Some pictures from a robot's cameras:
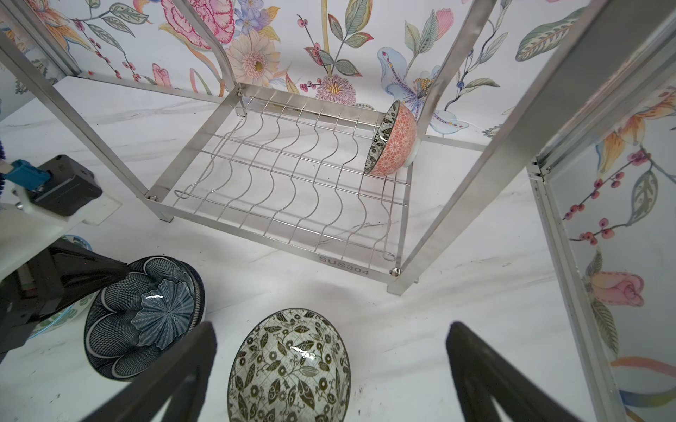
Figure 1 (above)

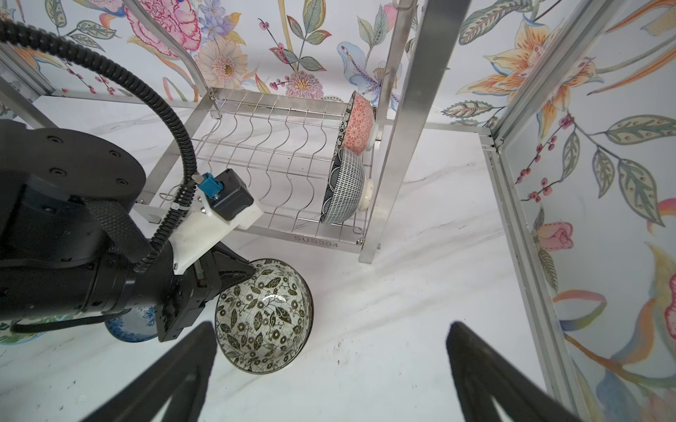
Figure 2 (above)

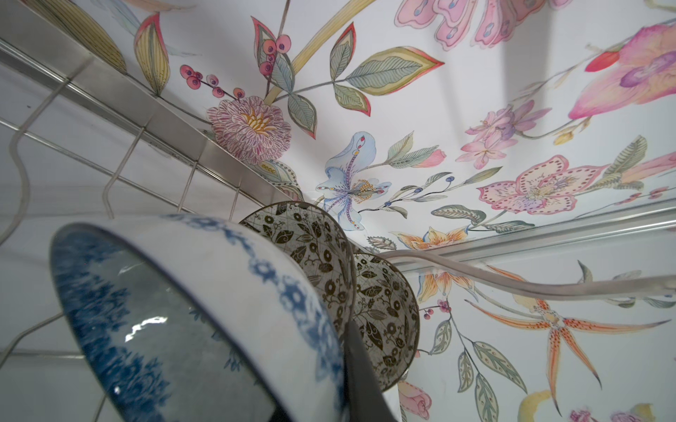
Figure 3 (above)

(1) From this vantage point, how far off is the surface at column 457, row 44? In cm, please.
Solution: 19.9
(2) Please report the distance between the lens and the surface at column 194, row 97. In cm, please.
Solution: 22.5
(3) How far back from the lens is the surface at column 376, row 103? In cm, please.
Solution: 24.7
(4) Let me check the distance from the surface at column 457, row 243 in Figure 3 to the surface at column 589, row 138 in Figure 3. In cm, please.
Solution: 28.8
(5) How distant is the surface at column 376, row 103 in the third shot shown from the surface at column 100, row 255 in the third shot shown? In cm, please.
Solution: 23.8
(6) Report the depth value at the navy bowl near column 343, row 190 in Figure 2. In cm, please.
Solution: 30.6
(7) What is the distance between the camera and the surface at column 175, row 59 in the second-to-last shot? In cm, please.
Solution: 55.1
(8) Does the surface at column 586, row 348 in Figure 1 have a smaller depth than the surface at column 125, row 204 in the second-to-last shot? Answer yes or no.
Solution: no
